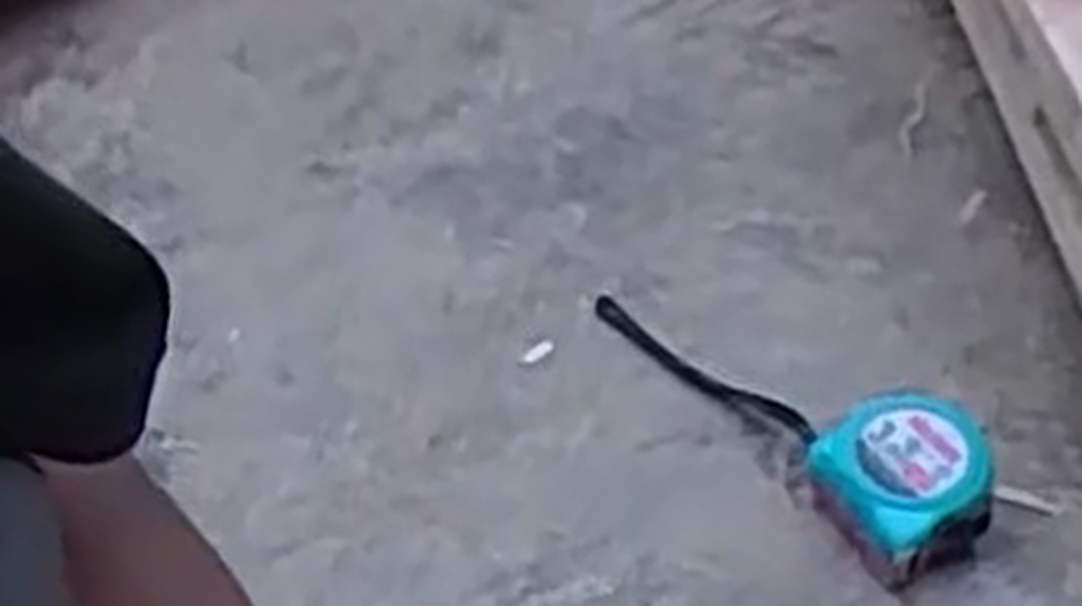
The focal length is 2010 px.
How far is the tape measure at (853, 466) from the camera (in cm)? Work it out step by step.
Opposite edges: (598, 295), (907, 584)
Actual span: about 15.9 cm
Apparent span = sqrt((907 - 598)^2 + (584 - 295)^2) = 423 px
Distance = focal length * actual span / apparent span = 2010 * 15.9 / 423 = 75.6 cm
